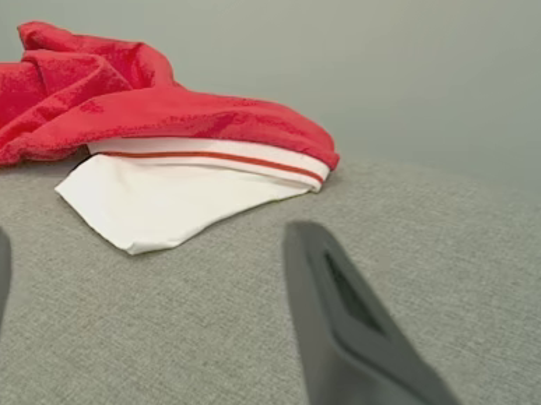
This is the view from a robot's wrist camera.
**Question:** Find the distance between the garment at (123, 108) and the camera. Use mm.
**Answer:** Somewhere near 436 mm.

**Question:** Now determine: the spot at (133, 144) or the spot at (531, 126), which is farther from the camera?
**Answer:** The spot at (531, 126) is more distant.

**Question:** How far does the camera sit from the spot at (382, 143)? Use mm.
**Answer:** That's 800 mm.

